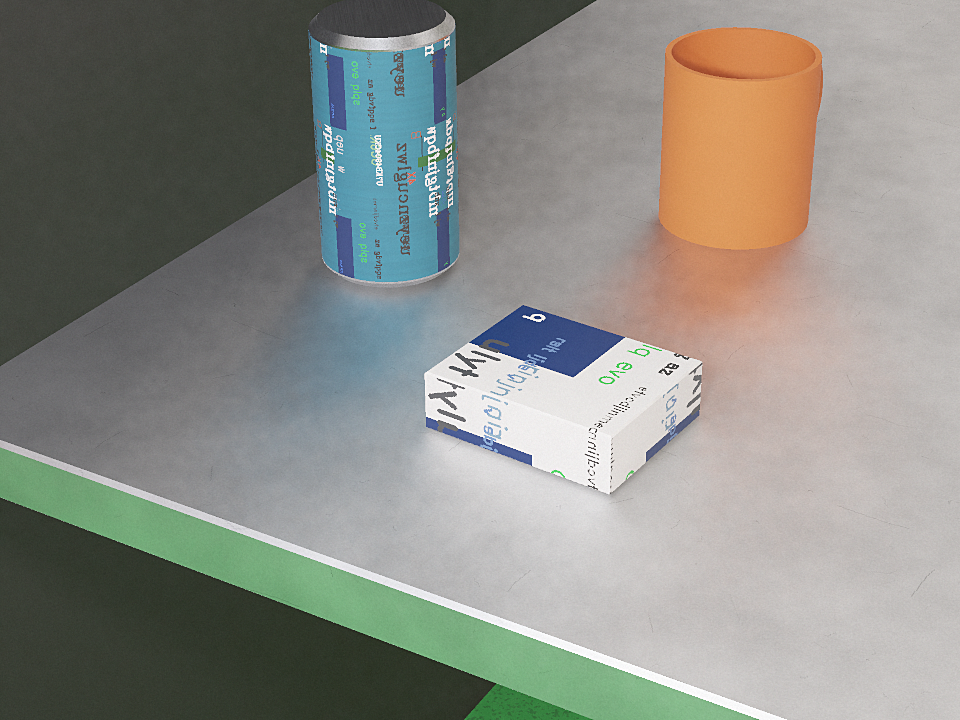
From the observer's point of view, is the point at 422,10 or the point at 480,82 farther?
the point at 480,82

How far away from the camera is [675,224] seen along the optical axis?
89.3 centimetres

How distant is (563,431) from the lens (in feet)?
2.288

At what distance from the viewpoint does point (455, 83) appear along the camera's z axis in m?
0.826

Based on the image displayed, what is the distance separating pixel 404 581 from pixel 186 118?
510 mm

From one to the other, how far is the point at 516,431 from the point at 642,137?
1.104 ft

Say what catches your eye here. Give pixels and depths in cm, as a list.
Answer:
- can (386, 140): 80.9 cm

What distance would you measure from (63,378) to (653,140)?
37.4 centimetres

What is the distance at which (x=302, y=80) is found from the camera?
3.870ft

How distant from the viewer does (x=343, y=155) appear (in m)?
0.818

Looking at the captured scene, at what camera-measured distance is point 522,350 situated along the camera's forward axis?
2.436 feet

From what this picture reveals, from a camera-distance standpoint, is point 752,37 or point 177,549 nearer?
point 177,549

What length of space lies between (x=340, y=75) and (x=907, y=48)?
1.515ft

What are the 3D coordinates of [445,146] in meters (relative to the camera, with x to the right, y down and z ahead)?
(-0.016, -0.097, 0.827)

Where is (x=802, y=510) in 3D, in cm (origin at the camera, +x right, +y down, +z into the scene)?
(12.2, 5.7, 68.8)

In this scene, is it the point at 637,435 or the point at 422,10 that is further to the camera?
the point at 422,10

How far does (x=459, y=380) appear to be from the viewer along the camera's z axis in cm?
72.2

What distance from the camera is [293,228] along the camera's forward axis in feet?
2.977
